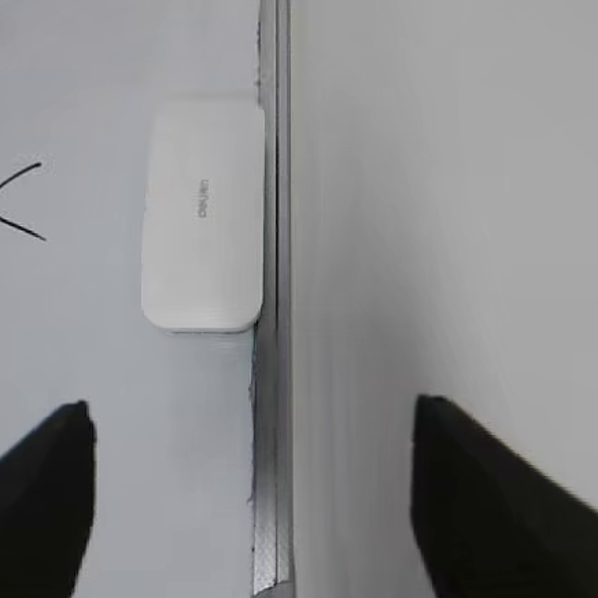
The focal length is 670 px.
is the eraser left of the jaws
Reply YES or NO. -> YES
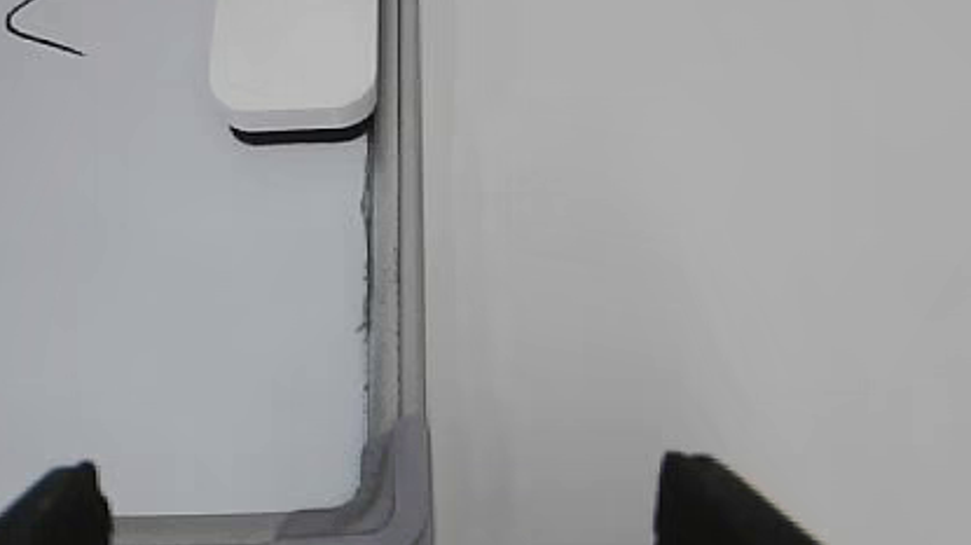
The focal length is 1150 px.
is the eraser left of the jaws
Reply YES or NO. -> YES
